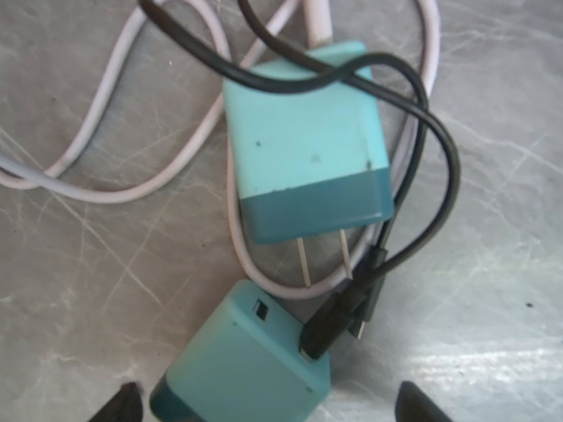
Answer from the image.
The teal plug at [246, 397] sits 0.4in from the gripper's fingertips.
